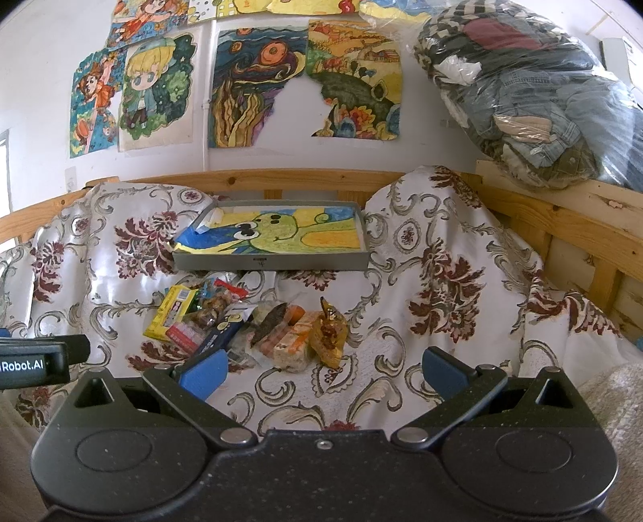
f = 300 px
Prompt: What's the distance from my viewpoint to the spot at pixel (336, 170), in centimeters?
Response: 72.8 centimeters

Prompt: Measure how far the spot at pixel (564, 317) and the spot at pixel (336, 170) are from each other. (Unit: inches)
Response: 24.6 inches

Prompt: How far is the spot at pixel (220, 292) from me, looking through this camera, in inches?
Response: 17.8 inches

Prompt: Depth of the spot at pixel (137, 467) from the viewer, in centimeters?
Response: 3.9 centimeters

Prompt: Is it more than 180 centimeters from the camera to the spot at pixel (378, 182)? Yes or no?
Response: No

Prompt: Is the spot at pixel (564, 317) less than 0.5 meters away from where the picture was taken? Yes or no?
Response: Yes

